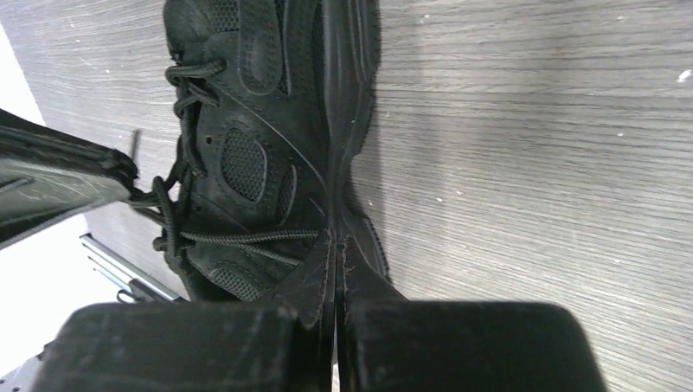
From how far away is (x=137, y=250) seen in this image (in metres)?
0.532

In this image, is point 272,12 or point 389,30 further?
point 389,30

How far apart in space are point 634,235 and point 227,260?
0.165m

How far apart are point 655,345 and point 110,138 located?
50.8 centimetres

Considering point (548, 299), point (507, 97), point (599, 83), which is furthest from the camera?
point (548, 299)

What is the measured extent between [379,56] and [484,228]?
0.099 metres

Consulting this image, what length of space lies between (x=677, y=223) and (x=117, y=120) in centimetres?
46.2

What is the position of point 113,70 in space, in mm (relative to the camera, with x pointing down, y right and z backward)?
(-122, -226, -359)

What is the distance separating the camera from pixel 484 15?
0.486ft

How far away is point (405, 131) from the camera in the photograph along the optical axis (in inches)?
7.51

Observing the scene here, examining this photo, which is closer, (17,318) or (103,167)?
(103,167)

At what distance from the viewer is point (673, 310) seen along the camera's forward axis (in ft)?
0.486

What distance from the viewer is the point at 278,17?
0.142m

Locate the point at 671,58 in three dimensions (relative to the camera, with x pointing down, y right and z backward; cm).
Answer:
(-4.5, 10.6, -12.1)

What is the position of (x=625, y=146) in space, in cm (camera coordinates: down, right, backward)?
(-1.8, 10.3, -13.7)

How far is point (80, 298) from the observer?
0.736 metres

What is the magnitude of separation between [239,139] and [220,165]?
13mm

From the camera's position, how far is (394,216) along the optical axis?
0.217m

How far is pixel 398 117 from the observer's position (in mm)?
190

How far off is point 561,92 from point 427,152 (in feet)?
0.210

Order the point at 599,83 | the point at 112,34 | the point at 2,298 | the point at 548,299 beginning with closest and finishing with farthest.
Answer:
the point at 599,83 → the point at 548,299 → the point at 112,34 → the point at 2,298

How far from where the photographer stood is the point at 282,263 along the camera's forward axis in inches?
6.52

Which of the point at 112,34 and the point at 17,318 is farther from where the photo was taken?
the point at 17,318
